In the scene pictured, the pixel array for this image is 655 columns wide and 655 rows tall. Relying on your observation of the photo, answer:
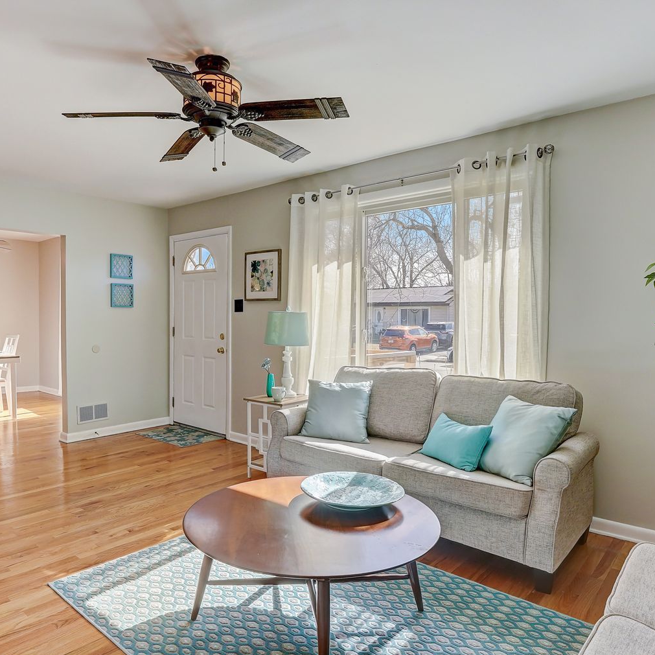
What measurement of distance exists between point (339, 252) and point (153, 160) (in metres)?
1.66

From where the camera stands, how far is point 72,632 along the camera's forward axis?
205 centimetres

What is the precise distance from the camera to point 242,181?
4716 millimetres

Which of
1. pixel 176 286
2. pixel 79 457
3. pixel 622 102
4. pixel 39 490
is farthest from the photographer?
pixel 176 286

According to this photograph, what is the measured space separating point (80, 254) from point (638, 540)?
5.20 meters

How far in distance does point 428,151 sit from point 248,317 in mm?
2300

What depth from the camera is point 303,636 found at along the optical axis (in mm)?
2075

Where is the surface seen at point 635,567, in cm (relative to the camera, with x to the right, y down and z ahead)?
(100, 78, 171)

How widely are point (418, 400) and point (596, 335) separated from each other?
1.12 metres

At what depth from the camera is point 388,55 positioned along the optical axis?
2449mm

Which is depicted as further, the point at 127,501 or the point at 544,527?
the point at 127,501

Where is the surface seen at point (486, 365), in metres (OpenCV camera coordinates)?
(1.04, 0.25, 3.42)

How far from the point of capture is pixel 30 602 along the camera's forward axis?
2.24 m

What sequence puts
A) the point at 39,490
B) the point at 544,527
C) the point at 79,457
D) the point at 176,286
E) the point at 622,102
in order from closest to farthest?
the point at 544,527
the point at 622,102
the point at 39,490
the point at 79,457
the point at 176,286

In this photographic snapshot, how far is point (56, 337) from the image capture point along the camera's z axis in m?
7.84

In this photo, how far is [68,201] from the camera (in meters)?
5.04

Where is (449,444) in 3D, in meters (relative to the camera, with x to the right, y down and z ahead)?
(0.67, 0.64, 2.85)

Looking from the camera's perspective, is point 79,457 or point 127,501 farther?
point 79,457

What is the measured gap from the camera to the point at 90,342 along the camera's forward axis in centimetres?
524

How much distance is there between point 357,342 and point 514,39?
2.36 m

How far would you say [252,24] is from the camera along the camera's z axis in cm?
216

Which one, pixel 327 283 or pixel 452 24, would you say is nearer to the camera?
pixel 452 24

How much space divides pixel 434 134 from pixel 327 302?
151 cm
